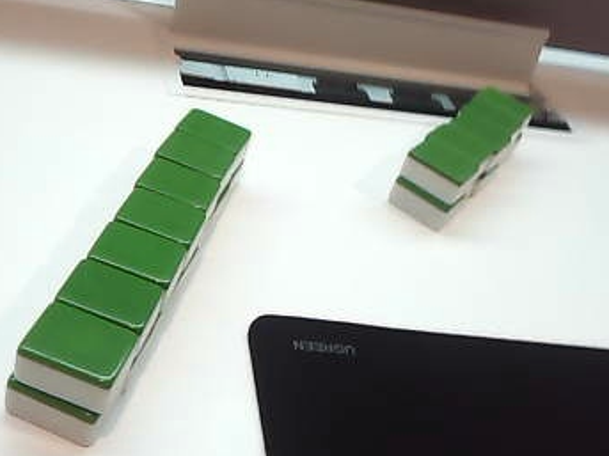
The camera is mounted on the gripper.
point x=531, y=451 depth from viewpoint ... 0.436 metres.
which nearer point x=141, y=348 vs point x=63, y=128 ... Point x=141, y=348.
farther from viewpoint point x=153, y=213 vs point x=409, y=162 ... Point x=409, y=162.
d(point x=531, y=451, point x=462, y=261) ... 0.154 metres.
greater camera distance (point x=153, y=407, point x=462, y=261) ... Point x=462, y=261.
estimated 3D distance, point x=153, y=213 to point x=409, y=162 ... 0.210 metres.
